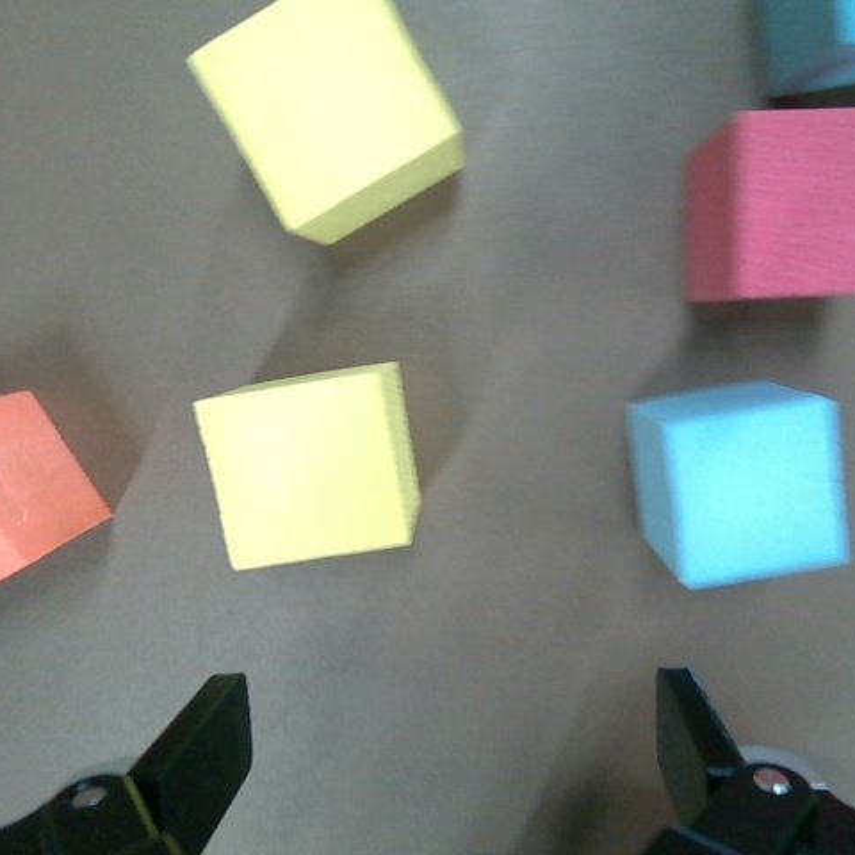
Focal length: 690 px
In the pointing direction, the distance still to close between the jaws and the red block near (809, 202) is 7.6 cm.
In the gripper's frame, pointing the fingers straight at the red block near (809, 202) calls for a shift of 11.4 cm right and 12.7 cm up.
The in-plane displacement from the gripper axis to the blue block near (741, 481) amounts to 9.7 cm right and 3.2 cm up.
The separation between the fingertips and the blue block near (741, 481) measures 13.0 cm.
